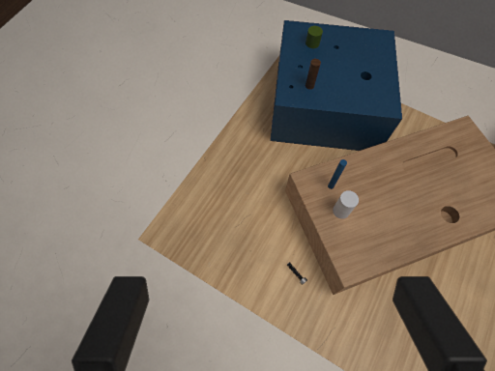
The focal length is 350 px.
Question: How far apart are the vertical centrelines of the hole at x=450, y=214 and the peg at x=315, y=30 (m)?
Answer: Approximately 0.229 metres

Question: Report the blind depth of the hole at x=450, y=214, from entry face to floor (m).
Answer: Approximately 0.013 metres

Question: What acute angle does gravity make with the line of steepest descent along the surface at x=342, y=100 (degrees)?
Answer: Approximately 90°

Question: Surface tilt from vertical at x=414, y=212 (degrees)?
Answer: Approximately 90°

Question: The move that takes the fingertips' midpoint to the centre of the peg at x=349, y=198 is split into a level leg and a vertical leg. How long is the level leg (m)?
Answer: Approximately 0.136 metres

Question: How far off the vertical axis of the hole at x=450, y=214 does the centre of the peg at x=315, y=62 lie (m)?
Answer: Approximately 0.185 metres

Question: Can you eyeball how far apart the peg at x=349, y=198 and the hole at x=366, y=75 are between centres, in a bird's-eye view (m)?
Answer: Approximately 0.150 metres

